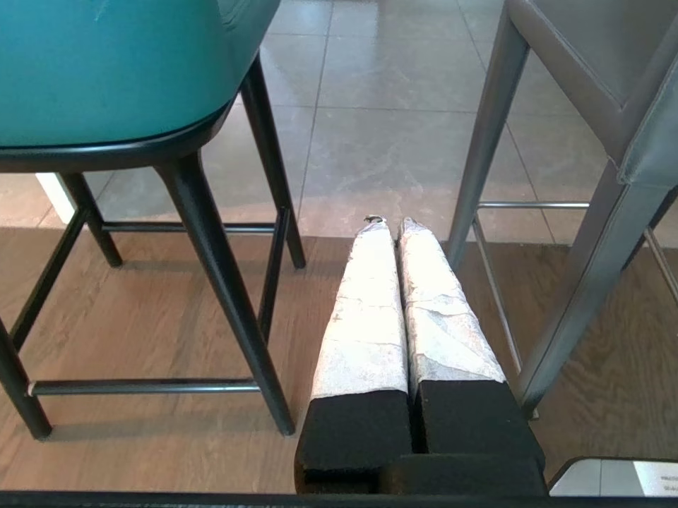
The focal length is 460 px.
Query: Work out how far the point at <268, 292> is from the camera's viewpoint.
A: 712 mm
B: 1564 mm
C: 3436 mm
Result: A
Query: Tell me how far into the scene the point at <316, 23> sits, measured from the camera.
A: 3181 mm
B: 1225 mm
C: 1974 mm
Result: C
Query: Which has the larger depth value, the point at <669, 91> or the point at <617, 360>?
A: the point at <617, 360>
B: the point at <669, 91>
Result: A
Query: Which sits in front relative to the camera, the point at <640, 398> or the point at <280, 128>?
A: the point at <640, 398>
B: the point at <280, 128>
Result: A
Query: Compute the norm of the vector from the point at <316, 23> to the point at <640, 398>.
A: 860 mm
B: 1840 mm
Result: B
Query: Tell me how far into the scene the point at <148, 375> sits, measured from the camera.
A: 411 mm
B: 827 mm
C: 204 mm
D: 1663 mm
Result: B
